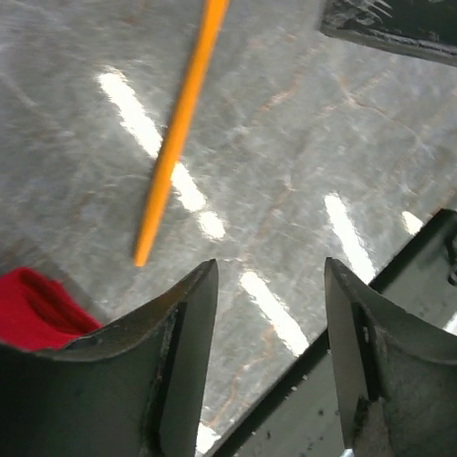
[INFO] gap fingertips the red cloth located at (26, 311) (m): 0.090
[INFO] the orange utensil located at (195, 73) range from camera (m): 0.184
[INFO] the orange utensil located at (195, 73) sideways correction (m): 0.036 left
